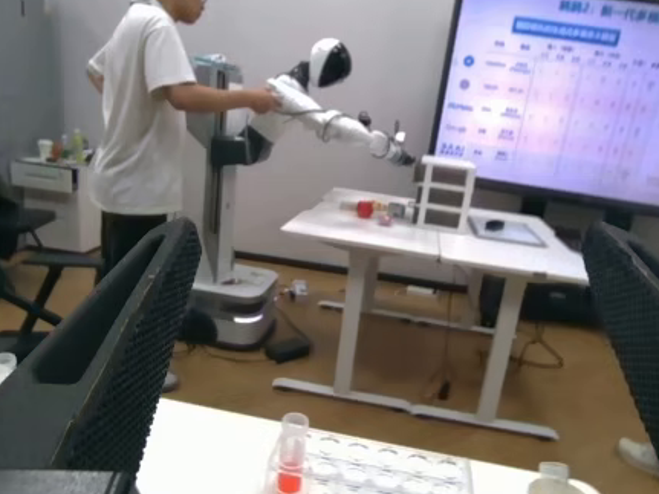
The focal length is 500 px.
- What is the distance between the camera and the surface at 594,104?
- The surface at 594,104 is at a depth of 270 centimeters.
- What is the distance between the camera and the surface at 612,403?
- The surface at 612,403 is at a depth of 223 centimeters.
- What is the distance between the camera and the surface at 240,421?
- The surface at 240,421 is at a depth of 74 centimeters.
